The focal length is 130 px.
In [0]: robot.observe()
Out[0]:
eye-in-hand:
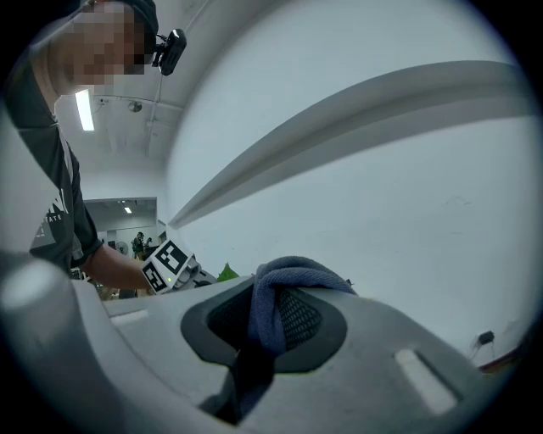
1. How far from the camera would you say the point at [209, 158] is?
Around 834 millimetres
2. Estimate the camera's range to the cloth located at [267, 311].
Around 82 millimetres
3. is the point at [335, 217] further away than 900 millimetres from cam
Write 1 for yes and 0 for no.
0
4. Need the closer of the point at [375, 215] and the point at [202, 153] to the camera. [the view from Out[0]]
The point at [375, 215]
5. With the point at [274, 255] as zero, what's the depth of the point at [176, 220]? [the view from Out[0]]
Around 1315 millimetres
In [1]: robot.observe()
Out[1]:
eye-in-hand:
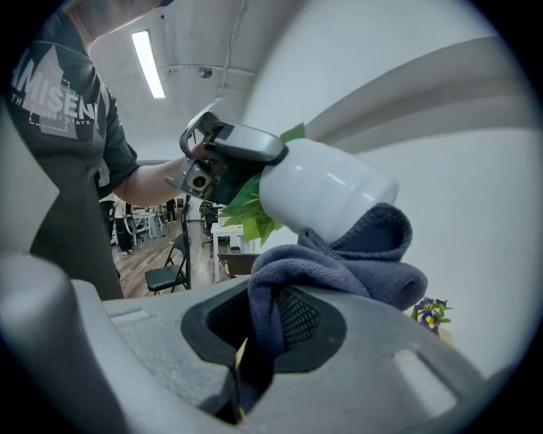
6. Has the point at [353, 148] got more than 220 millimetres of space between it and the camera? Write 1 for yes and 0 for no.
1
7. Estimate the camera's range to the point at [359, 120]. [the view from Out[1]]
Around 414 millimetres
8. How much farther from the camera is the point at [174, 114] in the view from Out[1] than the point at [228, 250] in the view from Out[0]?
1201 millimetres
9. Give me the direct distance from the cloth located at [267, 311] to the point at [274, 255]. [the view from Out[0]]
Around 664 millimetres
